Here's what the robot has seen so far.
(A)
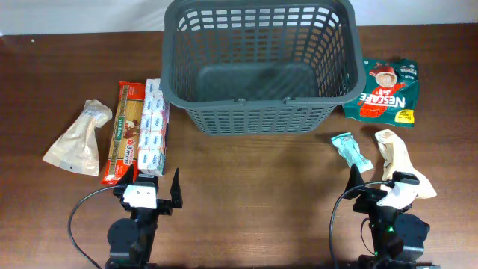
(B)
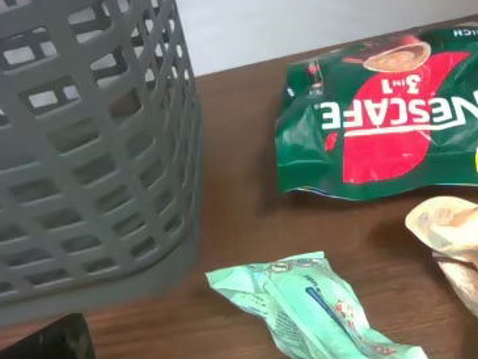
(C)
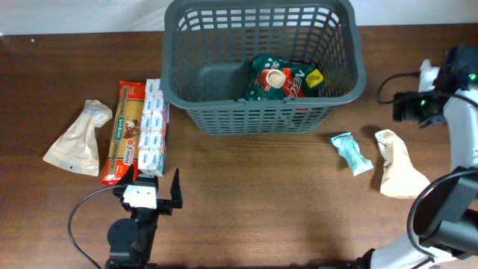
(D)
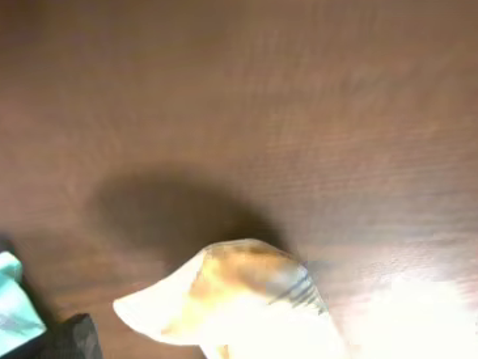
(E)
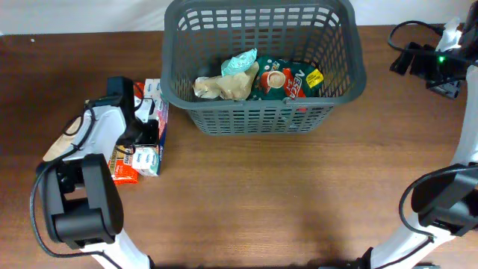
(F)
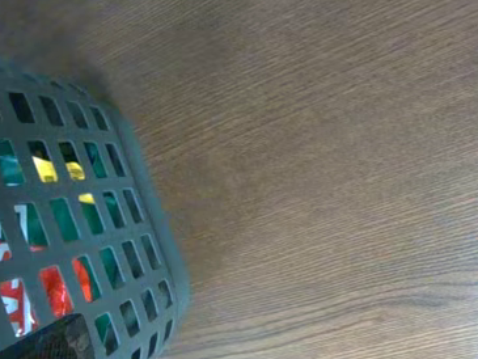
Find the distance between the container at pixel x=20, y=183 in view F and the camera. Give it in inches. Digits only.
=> 9.6
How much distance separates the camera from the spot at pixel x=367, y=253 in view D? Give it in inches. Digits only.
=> 8.5
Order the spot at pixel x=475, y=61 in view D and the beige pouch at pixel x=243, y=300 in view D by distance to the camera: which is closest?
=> beige pouch at pixel x=243, y=300 in view D
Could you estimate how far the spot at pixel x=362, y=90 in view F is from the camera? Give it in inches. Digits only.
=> 11.8
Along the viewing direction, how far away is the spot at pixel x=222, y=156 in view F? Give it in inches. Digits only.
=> 13.8
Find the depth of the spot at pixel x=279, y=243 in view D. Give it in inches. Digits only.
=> 8.5
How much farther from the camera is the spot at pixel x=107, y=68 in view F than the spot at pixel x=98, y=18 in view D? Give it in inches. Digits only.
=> 7.1
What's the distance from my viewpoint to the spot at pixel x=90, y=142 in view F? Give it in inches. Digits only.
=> 12.4
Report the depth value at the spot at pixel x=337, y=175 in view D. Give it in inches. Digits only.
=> 8.3
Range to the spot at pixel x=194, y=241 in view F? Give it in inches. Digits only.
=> 14.5
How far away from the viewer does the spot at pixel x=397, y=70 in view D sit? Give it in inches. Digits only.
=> 7.9
